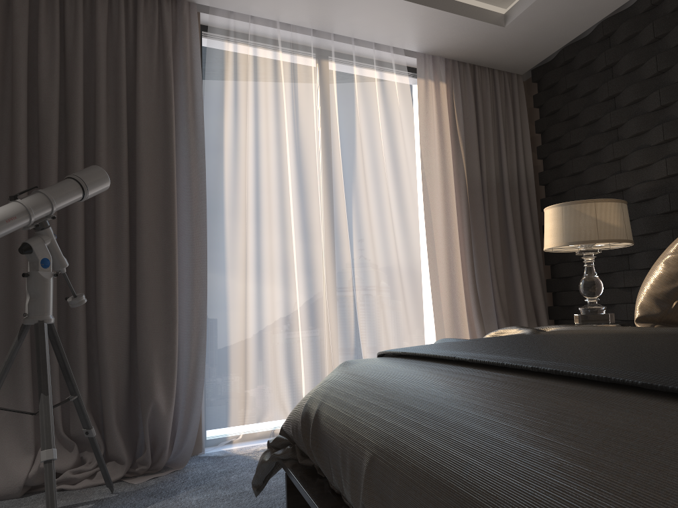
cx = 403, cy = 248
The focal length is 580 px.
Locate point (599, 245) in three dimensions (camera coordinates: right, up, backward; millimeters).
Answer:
(1121, 18, -3324)

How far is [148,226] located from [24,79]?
34.9 inches

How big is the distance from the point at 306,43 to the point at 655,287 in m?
2.67

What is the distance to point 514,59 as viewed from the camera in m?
4.24

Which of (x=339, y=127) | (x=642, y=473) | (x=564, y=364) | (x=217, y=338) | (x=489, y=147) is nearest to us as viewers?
(x=642, y=473)

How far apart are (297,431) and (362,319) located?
1899mm

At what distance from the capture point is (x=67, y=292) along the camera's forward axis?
2.79 metres

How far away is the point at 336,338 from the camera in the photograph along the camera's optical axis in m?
3.60

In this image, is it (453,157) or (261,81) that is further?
(453,157)

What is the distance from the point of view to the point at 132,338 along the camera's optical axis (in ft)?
9.60

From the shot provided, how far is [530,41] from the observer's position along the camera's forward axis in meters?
3.96

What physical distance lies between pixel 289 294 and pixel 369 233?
66 centimetres

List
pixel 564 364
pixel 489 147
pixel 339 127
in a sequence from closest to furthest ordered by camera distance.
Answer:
pixel 564 364 < pixel 339 127 < pixel 489 147

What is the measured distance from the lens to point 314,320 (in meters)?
3.47

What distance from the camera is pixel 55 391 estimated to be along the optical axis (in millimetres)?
2645

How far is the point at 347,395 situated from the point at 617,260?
2.59m

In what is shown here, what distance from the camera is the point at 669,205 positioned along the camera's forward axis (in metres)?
3.21

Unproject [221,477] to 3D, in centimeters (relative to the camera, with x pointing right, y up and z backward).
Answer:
(-83, -105, -266)

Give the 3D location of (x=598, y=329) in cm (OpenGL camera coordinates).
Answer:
(60, -25, -177)

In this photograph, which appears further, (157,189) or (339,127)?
(339,127)

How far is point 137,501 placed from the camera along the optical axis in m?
2.37

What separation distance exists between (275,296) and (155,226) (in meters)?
0.77

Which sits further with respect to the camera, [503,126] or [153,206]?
[503,126]
